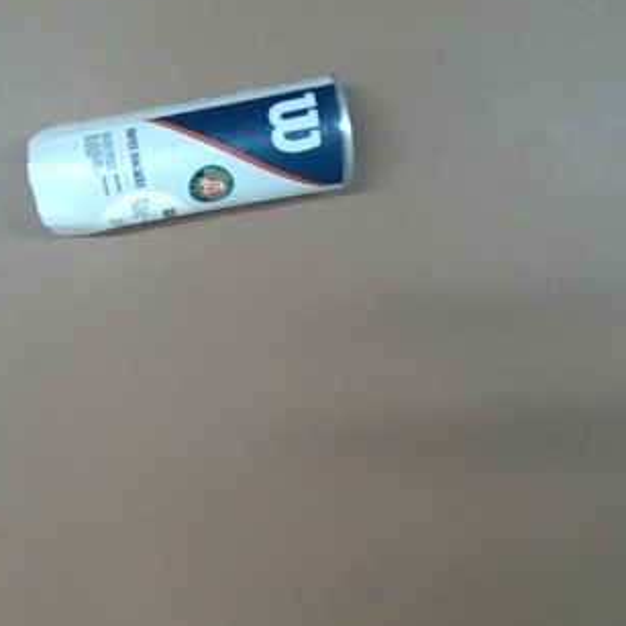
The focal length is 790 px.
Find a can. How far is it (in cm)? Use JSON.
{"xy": [278, 141], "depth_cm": 50.5}
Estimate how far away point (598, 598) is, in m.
0.646
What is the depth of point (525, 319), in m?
0.598
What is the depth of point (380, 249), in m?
0.589
